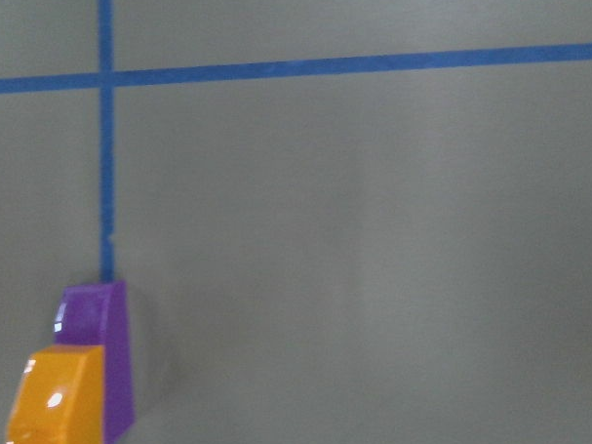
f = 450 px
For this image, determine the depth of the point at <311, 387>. roughly 29.3 cm
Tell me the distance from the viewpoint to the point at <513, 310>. roughly 28.3 cm
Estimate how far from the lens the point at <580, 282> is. roughly 27.9 cm
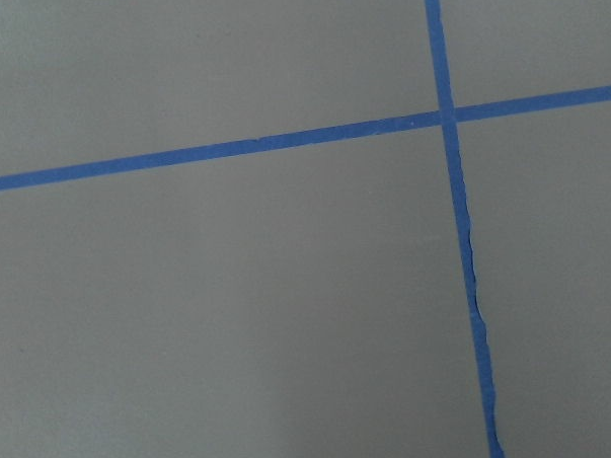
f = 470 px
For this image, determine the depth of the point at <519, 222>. roughly 32.7 cm
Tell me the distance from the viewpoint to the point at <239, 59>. roughly 33.6 cm
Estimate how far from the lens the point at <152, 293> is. roughly 34.1 cm
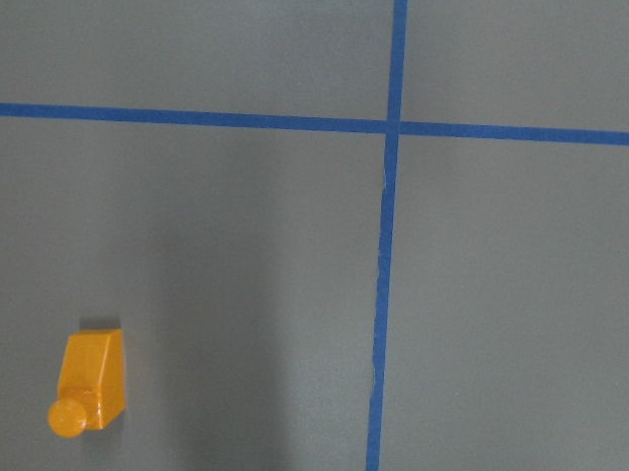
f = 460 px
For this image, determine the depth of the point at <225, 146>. roughly 35.6 cm
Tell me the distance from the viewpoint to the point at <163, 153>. roughly 35.6 cm
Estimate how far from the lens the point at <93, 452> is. roughly 36.6 cm
